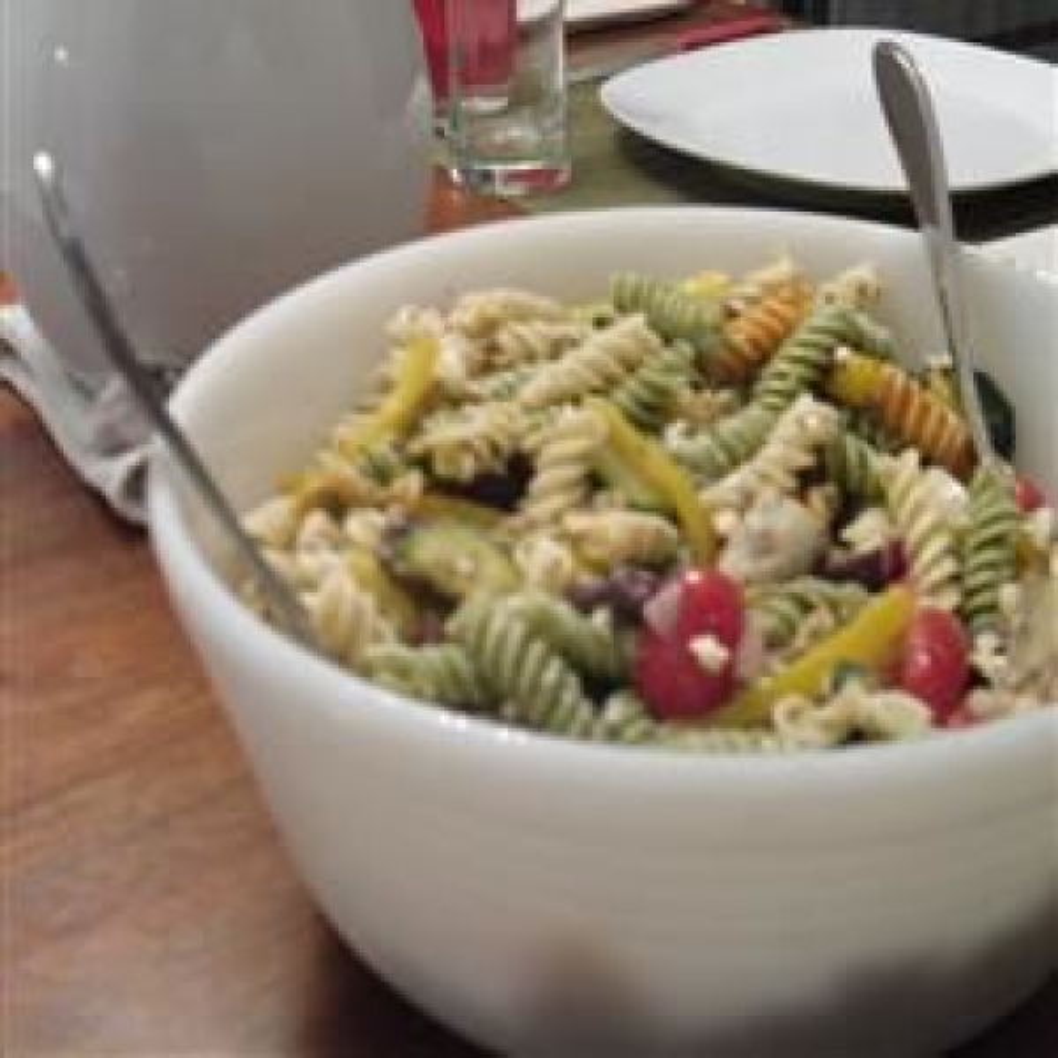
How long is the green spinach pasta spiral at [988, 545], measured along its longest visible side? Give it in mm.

It's about 38 mm long.

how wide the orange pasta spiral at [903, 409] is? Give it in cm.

I'd estimate 1.4 cm.

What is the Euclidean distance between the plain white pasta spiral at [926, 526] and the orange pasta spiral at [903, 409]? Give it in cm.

Somewhere around 6.5 cm.

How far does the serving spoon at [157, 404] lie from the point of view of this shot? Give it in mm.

744 mm or so.

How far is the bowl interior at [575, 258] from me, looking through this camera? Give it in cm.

Roughly 89.4 cm.

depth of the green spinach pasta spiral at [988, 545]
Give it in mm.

Somewhere near 771 mm.

